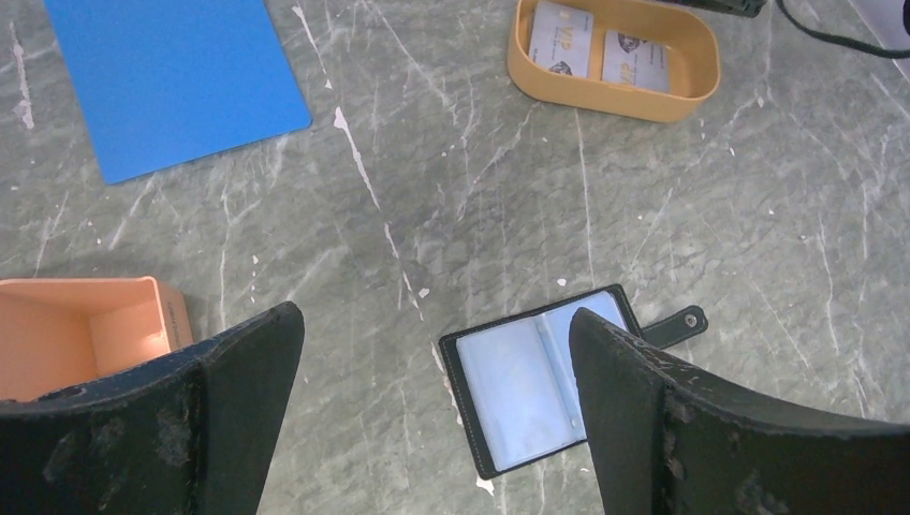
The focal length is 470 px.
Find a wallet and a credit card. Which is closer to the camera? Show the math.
Wallet: pixel (507, 358), depth ≈ 33.8 cm
Credit card: pixel (563, 24), depth ≈ 42.0 cm
Depths: 33.8 < 42.0
Closer to the camera: wallet
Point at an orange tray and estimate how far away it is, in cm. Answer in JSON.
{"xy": [86, 327], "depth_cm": 31.0}
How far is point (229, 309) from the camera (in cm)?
33.4
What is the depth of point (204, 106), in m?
0.371
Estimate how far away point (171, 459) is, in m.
0.080
